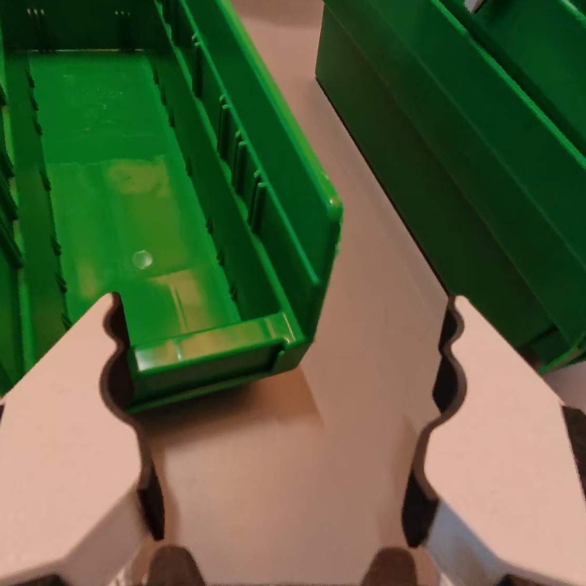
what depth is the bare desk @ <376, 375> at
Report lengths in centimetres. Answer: 21.0
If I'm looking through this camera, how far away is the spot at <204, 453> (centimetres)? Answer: 17.2
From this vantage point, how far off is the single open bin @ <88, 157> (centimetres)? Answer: 25.7
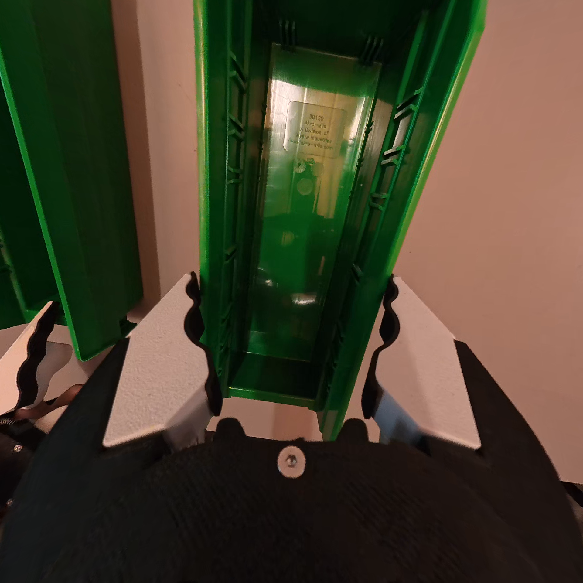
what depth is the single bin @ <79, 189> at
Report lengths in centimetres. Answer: 17.0
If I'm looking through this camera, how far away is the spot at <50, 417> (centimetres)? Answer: 23.1
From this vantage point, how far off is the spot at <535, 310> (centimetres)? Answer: 26.9
